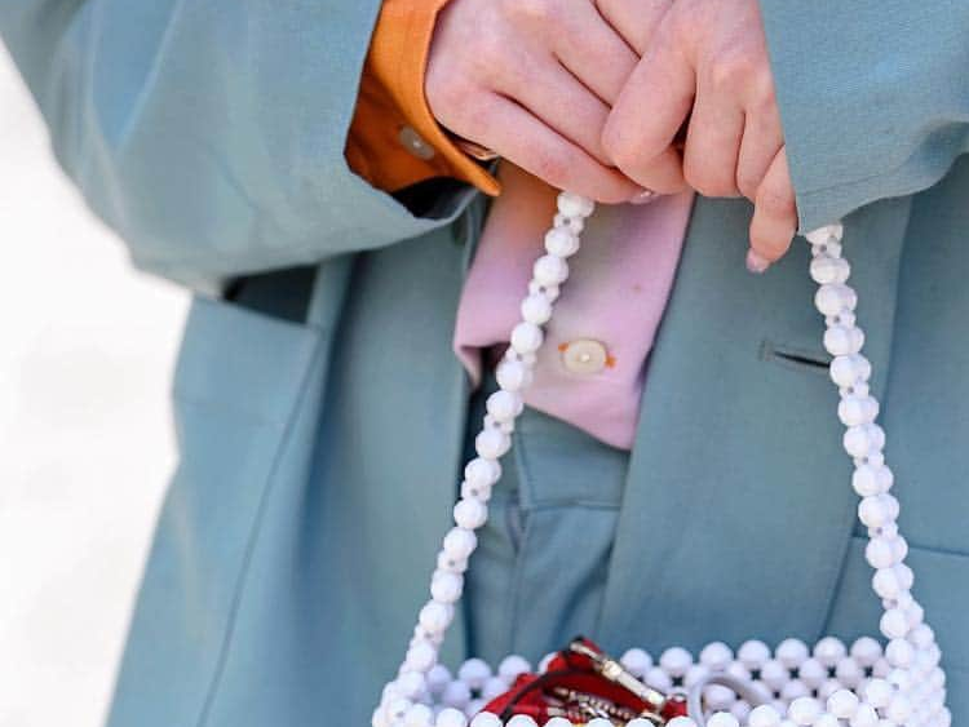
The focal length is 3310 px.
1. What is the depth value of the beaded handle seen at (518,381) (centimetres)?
About 115.8 cm from the camera.
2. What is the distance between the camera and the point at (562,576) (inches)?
About 47.6 in.
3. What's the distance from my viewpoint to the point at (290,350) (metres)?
Somewhere near 1.263 m.
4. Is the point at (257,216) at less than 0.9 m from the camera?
no
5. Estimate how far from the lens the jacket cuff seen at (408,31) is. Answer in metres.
Its depth is about 1.165 m.
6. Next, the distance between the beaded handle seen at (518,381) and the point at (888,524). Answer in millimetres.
That's roughly 138 mm.
